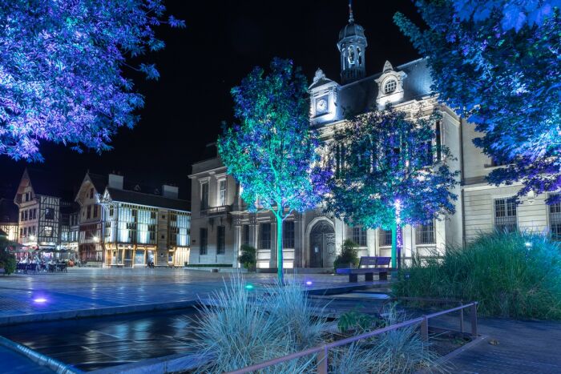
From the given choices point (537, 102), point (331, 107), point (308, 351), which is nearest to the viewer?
point (308, 351)

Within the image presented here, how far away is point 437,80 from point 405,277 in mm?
4737

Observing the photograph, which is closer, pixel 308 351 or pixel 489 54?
pixel 308 351

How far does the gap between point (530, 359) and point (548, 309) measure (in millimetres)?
3687

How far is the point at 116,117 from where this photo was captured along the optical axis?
34.6ft

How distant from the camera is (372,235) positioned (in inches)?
1196

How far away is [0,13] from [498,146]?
33.5 ft

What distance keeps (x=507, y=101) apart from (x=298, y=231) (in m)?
27.9

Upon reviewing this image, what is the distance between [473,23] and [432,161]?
41.4ft

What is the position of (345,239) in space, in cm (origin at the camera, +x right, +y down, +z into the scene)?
(466, 377, 3238)

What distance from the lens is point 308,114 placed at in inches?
747

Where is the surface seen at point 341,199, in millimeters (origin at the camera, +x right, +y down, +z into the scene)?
(2850, 566, 21094)

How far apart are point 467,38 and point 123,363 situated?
8497 mm

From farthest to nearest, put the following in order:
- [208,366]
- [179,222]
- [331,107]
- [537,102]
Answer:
[179,222] → [331,107] → [537,102] → [208,366]

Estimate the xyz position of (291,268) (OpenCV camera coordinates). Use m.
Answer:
(0.86, 6.48, 35.53)

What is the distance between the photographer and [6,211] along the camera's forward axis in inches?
2869

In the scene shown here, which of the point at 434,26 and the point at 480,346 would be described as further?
the point at 434,26

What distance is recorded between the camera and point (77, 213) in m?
67.2

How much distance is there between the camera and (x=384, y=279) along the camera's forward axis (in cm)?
1988

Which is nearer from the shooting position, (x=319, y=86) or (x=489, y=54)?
(x=489, y=54)

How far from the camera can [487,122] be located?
920cm

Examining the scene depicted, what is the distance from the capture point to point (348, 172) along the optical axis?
69.6 ft

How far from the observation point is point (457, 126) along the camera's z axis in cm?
2906
